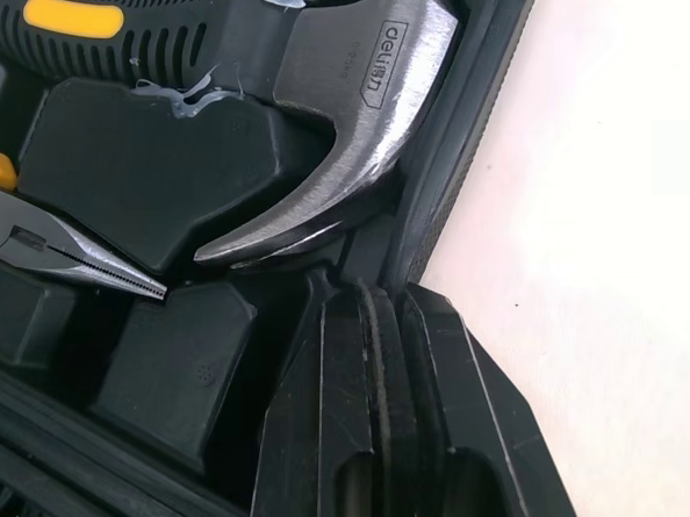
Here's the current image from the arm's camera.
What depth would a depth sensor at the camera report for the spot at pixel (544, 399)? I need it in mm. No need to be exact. 99mm.
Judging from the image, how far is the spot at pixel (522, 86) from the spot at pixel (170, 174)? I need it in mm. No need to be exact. 91mm.
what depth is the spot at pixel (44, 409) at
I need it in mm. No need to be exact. 107mm.
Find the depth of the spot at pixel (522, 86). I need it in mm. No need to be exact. 113mm.
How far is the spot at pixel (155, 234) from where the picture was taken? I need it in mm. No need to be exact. 110mm.
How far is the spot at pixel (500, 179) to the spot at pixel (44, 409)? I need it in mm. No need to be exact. 121mm.
